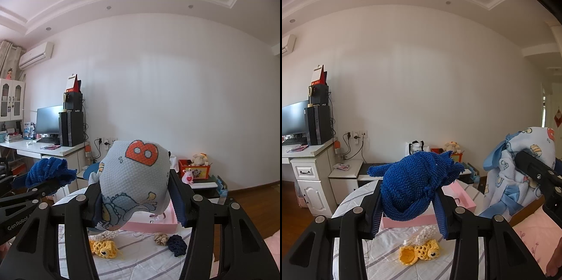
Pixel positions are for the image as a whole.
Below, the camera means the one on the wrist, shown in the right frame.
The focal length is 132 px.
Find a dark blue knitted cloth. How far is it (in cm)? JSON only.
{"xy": [413, 183], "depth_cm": 9.7}
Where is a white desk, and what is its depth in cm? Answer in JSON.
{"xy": [313, 150], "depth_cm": 99.5}
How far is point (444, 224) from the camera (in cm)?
6.9
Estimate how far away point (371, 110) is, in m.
1.41
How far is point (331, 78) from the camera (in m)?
1.23
